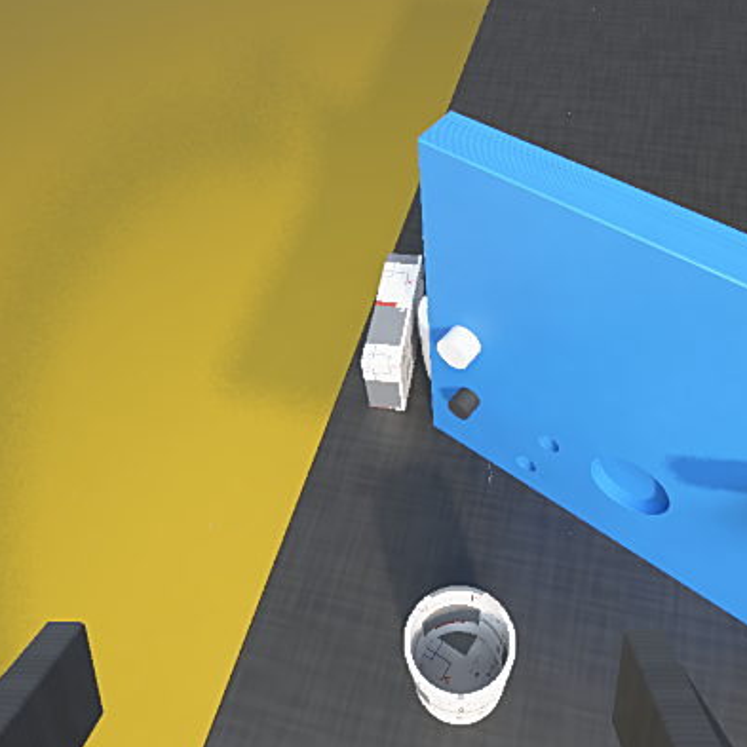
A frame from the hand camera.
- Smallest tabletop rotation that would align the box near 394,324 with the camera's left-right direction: 79°
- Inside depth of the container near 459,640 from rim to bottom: 2.6 in
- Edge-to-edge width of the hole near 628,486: 1.6 in
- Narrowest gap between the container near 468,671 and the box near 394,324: 5.3 in
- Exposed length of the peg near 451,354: 0.4 in
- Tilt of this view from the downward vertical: 36°
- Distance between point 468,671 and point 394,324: 7.6 in
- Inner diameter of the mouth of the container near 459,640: 1.6 in
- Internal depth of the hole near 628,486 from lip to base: 0.3 in
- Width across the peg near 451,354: 0.7 in
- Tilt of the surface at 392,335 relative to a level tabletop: 1°
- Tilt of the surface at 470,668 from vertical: 90°
